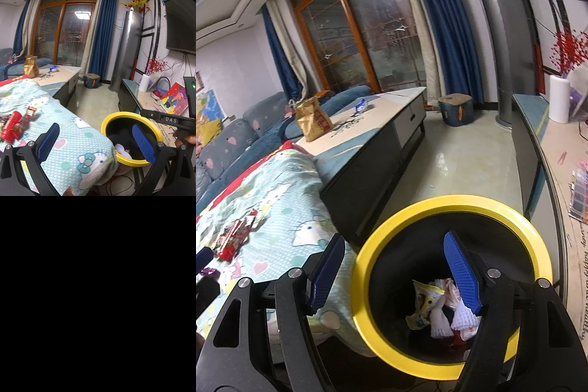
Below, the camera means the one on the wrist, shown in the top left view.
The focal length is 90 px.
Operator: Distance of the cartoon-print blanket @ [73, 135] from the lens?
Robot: 7.9 inches or so.
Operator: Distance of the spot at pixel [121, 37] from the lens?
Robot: 58.5 inches or so.
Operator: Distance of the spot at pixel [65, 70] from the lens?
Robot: 48.9 inches or so.
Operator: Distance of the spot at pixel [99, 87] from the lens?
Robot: 77.6 inches or so.
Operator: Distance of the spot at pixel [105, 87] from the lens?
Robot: 81.4 inches or so.
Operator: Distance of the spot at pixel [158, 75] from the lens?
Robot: 37.9 inches or so.
